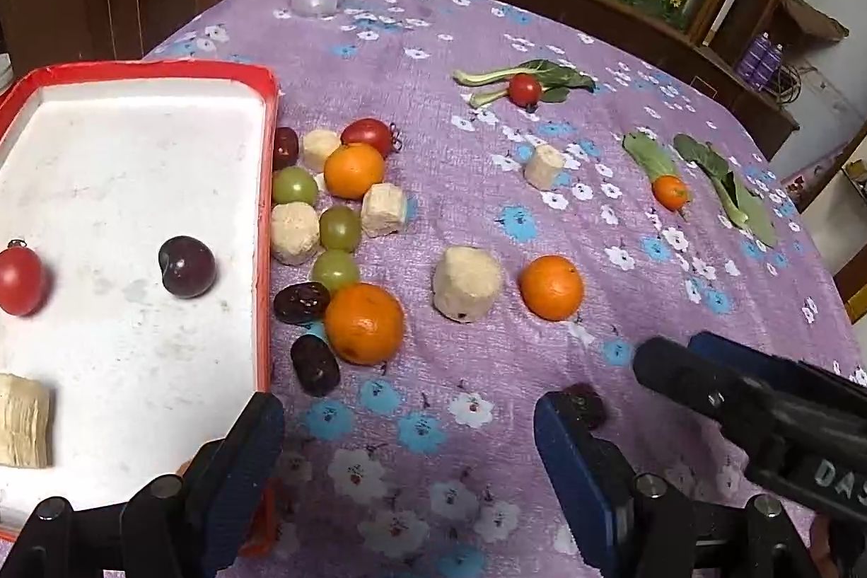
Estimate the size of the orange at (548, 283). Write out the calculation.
Real span: about 3.6 cm
Endpoints: (534, 261), (570, 316)
Span in the image = sqrt((570 - 534)^2 + (316 - 261)^2) = 66 px
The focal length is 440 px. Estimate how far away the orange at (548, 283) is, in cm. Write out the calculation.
Depth = focal length * real span / span in the image = 440 * 3.6 / 66 = 24.0 cm
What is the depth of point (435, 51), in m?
0.415
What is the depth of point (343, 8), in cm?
44.8
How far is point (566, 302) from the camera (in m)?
0.224
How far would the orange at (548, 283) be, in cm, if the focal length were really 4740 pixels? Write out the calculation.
Depth = focal length * real span / span in the image = 4740 * 3.6 / 66 = 258.5 cm
